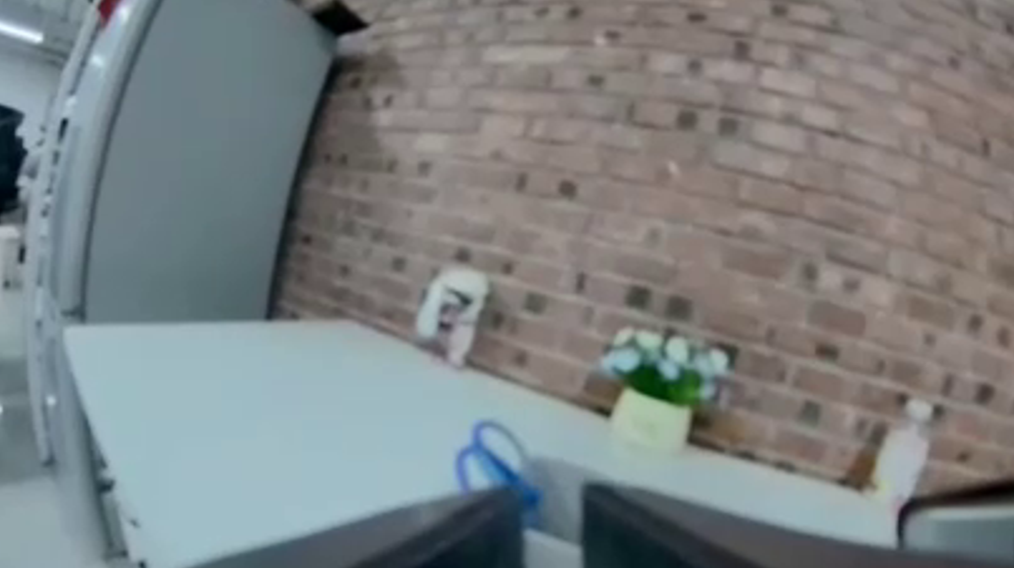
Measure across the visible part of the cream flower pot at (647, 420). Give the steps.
Actual size ≈ 12.1 cm
Edge pixels: (612, 410), (687, 434)
Size in pixels = √((687 − 612)² + (434 − 410)²) = 79 px
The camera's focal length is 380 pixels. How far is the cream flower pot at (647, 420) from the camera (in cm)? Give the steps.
Depth = focal length × actual size / size in pixels = 380 × 12.1 / 79 = 58.2 cm
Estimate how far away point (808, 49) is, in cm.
56.6
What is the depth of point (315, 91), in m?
0.867
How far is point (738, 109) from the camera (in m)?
0.615
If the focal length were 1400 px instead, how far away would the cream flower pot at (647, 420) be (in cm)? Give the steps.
Depth = focal length × actual size / size in pixels = 1400 × 12.1 / 79 = 214.4 cm
